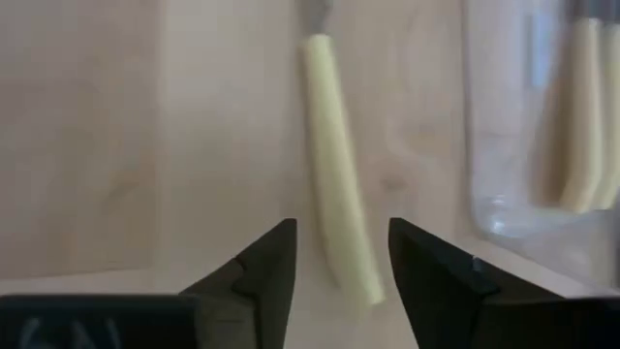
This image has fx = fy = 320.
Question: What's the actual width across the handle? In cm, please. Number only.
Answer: 1.8

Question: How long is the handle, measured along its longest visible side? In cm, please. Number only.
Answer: 12.4

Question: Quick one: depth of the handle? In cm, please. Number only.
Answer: 14.1

